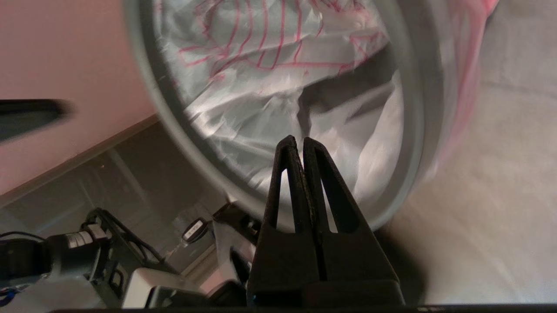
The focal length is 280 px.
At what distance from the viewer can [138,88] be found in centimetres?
71.0

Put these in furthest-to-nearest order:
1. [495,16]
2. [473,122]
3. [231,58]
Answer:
1. [473,122]
2. [495,16]
3. [231,58]

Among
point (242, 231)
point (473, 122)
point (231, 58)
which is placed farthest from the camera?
point (242, 231)

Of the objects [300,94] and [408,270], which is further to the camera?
[408,270]

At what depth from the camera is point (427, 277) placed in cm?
59.5

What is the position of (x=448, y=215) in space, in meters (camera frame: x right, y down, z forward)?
(0.286, 0.101, 0.472)

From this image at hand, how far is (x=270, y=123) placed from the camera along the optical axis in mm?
260

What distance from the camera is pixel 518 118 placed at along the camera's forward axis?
0.33m

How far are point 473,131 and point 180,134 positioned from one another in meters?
0.37

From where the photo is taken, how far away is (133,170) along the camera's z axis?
869 millimetres

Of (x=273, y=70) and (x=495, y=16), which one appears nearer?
(x=273, y=70)

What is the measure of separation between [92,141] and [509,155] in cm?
84.8

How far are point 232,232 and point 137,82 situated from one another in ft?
1.52

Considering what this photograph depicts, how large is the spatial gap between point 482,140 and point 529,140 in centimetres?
4.8

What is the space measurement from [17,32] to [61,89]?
11.8 centimetres

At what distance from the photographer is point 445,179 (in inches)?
17.20

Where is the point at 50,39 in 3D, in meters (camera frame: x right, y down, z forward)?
(-0.460, -0.233, 0.544)

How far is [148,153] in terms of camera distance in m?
0.88

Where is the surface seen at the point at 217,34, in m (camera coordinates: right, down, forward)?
(-0.054, -0.104, 0.236)

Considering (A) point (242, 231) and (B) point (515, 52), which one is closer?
(B) point (515, 52)

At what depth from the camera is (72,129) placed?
63.9cm

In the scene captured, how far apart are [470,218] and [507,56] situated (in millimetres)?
260

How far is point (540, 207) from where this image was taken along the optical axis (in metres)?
0.37
